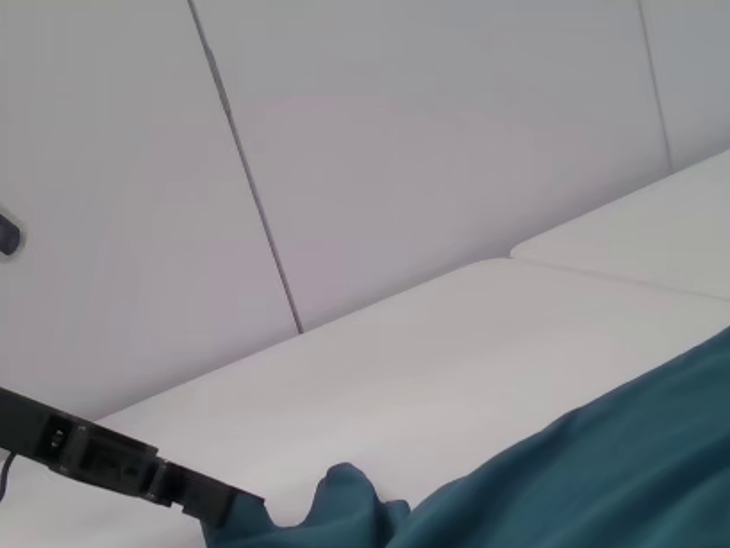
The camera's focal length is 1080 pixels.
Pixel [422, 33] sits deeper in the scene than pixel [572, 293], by 127mm.
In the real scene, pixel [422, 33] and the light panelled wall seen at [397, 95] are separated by 54mm, point to point.
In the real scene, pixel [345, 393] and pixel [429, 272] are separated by 234mm, point to point.
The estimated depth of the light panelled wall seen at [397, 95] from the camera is 887mm.
